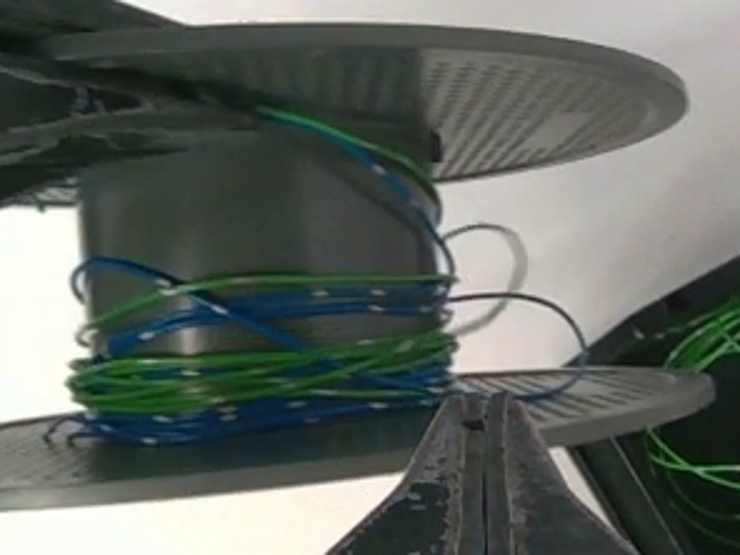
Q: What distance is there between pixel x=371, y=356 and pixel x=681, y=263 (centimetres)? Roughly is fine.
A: 26 cm
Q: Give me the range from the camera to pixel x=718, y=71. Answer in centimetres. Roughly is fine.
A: 46 cm
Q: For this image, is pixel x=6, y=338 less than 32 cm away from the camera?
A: no
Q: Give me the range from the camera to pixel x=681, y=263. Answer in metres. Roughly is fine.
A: 0.44 m
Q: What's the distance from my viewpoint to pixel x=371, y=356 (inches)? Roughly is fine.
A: 9 in
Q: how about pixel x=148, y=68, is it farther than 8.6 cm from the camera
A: yes
